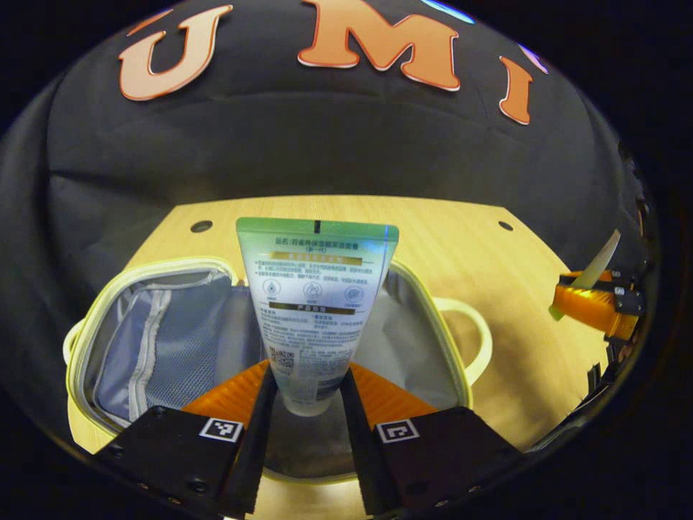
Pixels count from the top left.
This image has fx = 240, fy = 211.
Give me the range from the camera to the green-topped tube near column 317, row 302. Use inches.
Somewhere near 3.0 inches.

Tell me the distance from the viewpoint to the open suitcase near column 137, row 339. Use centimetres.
The depth is 18.8 centimetres.

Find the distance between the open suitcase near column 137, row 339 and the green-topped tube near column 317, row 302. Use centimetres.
~29.6 centimetres

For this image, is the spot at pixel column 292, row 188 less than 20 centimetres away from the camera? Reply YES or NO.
NO

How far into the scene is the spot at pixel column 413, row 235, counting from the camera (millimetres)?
Maybe 504 millimetres.

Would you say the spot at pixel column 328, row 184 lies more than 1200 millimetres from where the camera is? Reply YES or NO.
NO

